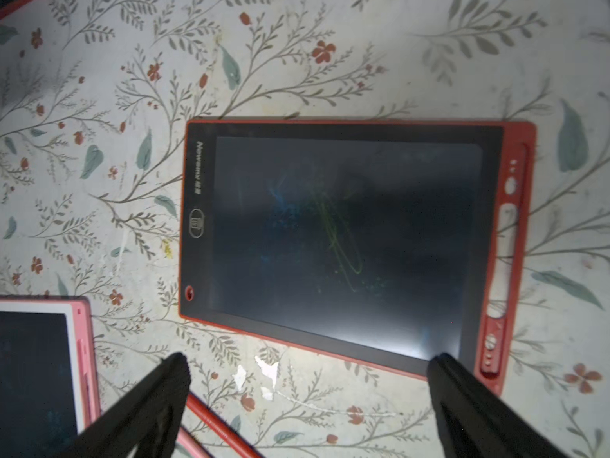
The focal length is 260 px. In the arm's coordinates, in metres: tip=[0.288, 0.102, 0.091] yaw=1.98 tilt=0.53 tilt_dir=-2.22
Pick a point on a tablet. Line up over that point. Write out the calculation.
Tablet: at (346, 254)
Spot straight below the gripper: (348, 300)
Error right in the picture ≈ -0.002 m
Error up in the picture ≈ 0.029 m
Picture right, in the arm's axes = (cos(yaw), sin(yaw)) = (cos(1.98), sin(1.98)) = (-0.398, 0.917)
Picture up, in the arm's axes = (-sin(yaw), cos(yaw)) = (-0.917, -0.398)
Move = error right * picture right + error up * picture up = -0.002 * (-0.398, 0.917) + 0.029 * (-0.917, -0.398) = (-0.026, -0.013) m
Goal = tip + move = (0.288, 0.102) + (-0.026, -0.013) = (0.262, 0.089) m
Distance to move = sqrt((-0.026)^2 + (-0.013)^2) = 0.029 m
Already lined up (within 0.02 m)? 0.029 >= 0.02, so no
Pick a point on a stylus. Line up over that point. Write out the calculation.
Stylus: at (197, 408)
Spot straight below the gripper: (348, 300)
Error right in the picture ≈ -0.120 m
Error up in the picture ≈ -0.092 m
Picture right, in the arm's axes = (cos(yaw), sin(yaw)) = (cos(1.98), sin(1.98)) = (-0.398, 0.917)
Picture up, in the arm's axes = (-sin(yaw), cos(yaw)) = (-0.917, -0.398)
Move = error right * picture right + error up * picture up = -0.120 * (-0.398, 0.917) + (-0.092) * (-0.917, -0.398) = (0.132, -0.073) m
Goal = tip + move = (0.288, 0.102) + (0.132, -0.073) = (0.420, 0.029) m
Distance to move = sqrt(0.132^2 + (-0.073)^2) = 0.151 m
Already lined up (within 0.02 m)? 0.151 >= 0.02, so no
